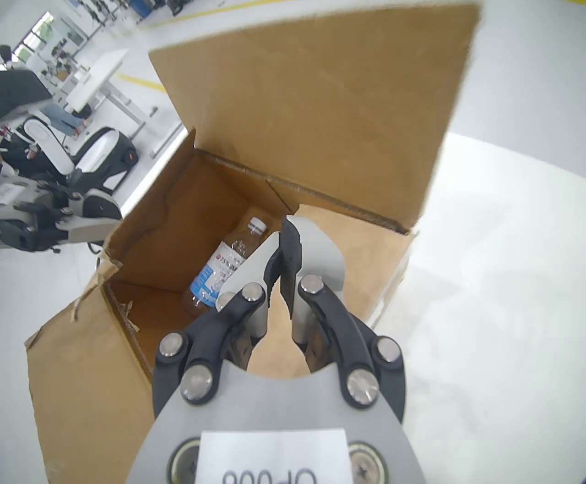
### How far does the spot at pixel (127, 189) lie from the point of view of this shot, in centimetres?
It's about 194.4 cm away.

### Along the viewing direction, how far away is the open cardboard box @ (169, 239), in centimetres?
I'd say 34.7 cm.

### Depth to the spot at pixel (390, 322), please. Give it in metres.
0.273 m.

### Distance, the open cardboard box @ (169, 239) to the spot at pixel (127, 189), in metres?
I'd say 2.052 m.

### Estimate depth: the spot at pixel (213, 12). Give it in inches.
The camera is 108.9 in from the spot at pixel (213, 12).

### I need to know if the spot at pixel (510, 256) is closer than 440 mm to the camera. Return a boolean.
True

